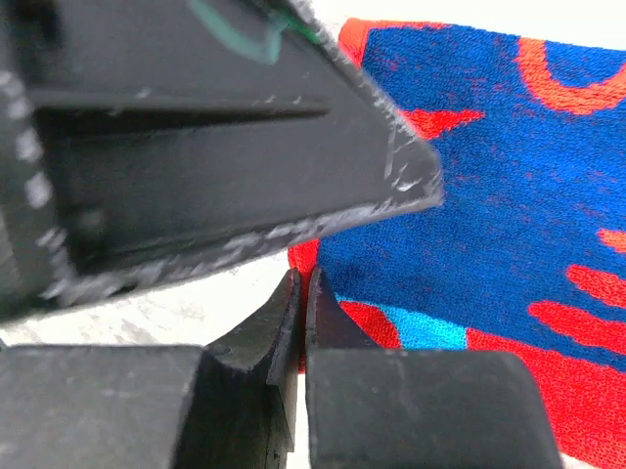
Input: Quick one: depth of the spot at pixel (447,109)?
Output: The scene depth at the spot at pixel (447,109) is 13.9 cm.
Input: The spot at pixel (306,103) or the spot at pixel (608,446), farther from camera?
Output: Depth comparison of the spot at pixel (306,103) and the spot at pixel (608,446): the farther is the spot at pixel (608,446).
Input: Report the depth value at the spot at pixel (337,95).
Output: The distance between the lens and the spot at pixel (337,95) is 7.4 cm.
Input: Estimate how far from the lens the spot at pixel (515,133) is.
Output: Along the camera's viewing axis, the spot at pixel (515,133) is 13.2 cm out.
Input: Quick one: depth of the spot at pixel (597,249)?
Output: The spot at pixel (597,249) appears at a camera distance of 12.7 cm.
